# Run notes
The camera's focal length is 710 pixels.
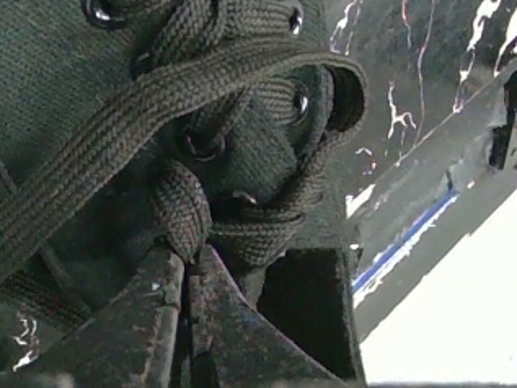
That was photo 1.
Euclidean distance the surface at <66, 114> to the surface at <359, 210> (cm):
22
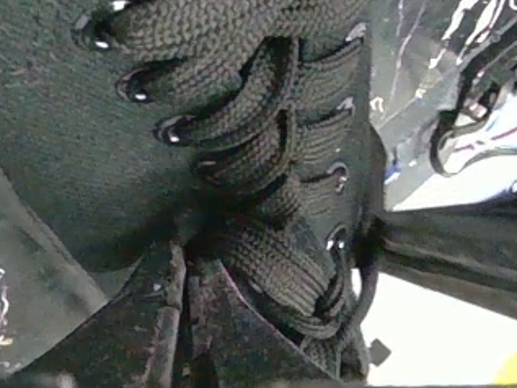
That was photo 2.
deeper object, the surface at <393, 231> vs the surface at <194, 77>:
surface at <393, 231>
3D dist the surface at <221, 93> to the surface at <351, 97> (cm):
4
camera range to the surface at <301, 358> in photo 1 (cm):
8
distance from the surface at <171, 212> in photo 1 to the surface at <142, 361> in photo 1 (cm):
5
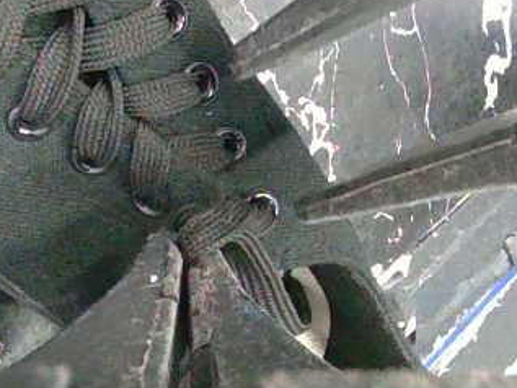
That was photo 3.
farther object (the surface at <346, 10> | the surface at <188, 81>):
surface at <188, 81>
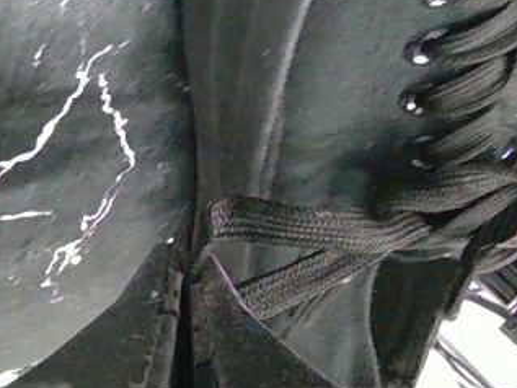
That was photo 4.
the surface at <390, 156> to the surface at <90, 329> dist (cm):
9
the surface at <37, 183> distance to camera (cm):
15
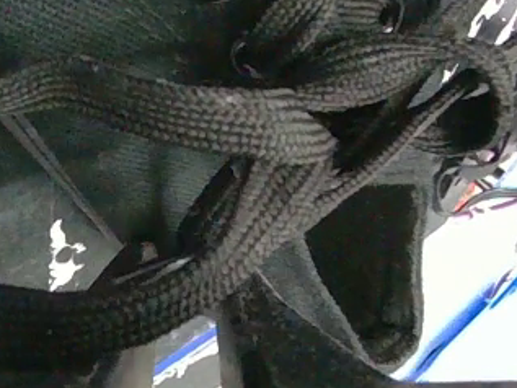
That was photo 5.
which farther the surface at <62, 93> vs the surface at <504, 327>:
surface at <504, 327>
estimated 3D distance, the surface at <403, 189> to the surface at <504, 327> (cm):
85
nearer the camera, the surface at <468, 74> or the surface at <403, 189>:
surface at <468, 74>
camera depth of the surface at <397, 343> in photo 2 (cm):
89
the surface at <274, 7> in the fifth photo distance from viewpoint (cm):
10
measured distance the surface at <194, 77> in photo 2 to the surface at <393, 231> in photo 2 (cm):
8
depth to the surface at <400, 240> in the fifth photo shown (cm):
17
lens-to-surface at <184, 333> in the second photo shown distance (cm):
11
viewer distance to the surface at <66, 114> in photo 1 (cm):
13
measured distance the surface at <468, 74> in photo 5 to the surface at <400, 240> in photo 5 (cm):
7
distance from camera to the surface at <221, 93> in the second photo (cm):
11
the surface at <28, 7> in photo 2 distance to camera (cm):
8
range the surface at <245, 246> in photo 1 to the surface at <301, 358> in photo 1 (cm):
6
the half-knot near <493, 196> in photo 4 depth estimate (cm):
17
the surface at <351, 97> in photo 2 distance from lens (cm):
14
